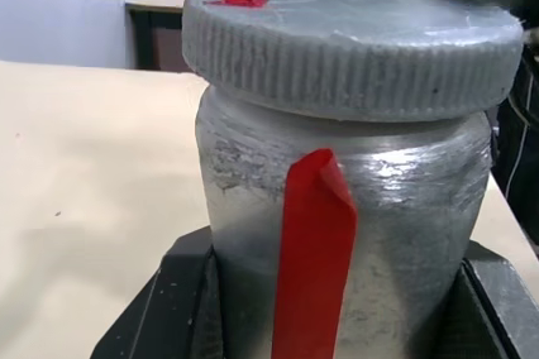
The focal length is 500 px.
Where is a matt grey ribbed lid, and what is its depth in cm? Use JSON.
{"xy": [353, 43], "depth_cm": 5.6}
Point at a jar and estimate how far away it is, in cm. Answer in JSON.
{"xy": [338, 324], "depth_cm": 7.0}
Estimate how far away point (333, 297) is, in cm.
6.7
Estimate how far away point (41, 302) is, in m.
0.275
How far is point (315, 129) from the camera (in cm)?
6.1
